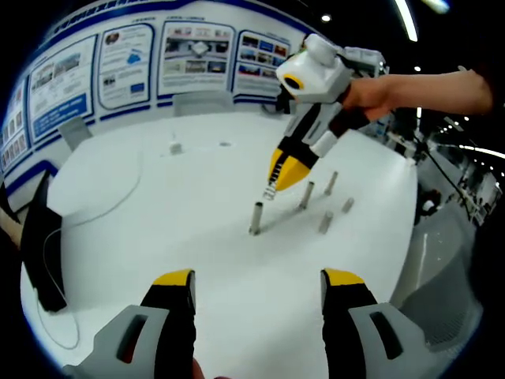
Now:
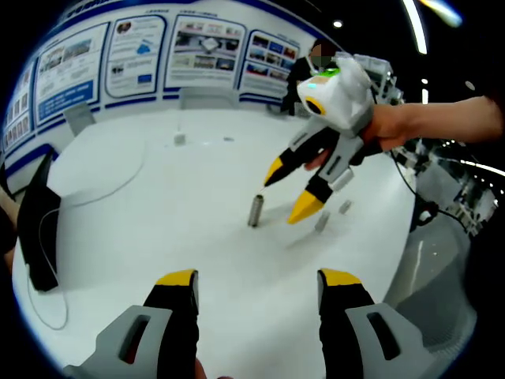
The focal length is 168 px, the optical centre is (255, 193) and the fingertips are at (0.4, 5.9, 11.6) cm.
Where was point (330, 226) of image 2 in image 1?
[333, 227]
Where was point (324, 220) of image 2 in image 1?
[327, 221]
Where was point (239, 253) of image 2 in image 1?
[241, 260]
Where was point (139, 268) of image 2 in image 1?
[144, 281]
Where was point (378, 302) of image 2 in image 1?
[381, 301]
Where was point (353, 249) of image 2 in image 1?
[358, 246]
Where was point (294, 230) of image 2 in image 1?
[297, 233]
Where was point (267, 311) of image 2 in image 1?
[271, 314]
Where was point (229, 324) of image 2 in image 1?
[233, 329]
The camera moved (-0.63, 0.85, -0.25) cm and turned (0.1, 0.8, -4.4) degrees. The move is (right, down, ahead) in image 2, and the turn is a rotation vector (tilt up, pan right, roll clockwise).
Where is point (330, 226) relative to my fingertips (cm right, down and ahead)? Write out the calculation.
Match in image 1: (333, 227)
Lens distortion: small
Without the rotation = (333, 227) rotated by (-0.1, -0.8, 4.4) degrees = (327, 233)
Disparity in y = 233 - 226 = 7 px, too small to triangulate
Depth ≈ 29.2 cm
Right of the camera ≈ 14.2 cm
Down from the camera ≈ 6.4 cm
From the fingertips = (right, down, depth) - fingertips = (14.2, 6.4, 29.2) - (0.4, 5.9, 11.6) = (13.8, 0.5, 17.6) cm
Is that point where the fingertips would close? no
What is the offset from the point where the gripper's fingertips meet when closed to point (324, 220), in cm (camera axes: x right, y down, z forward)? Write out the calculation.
Match in image 1: (327, 221)
Lens distortion: small
Without the rotation = (327, 221) rotated by (-0.1, -0.8, 4.4) degrees = (322, 226)
Disparity in y = 226 - 220 = 6 px, too small to triangulate
Depth ≈ 28.9 cm
Right of the camera ≈ 12.8 cm
Down from the camera ≈ 5.0 cm
From the fingertips = (right, down, depth) - fingertips = (12.8, 5.0, 28.9) - (0.4, 5.9, 11.6) = (12.4, -0.9, 17.3) cm
Is that point where the fingertips would close? no
